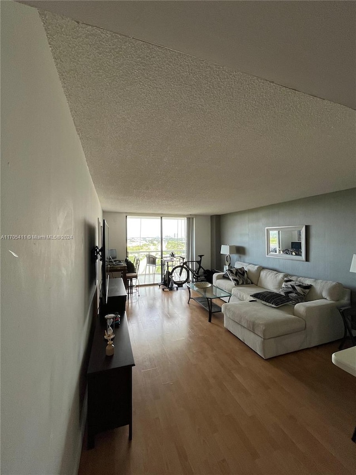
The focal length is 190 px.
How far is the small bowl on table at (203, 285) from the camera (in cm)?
435.0
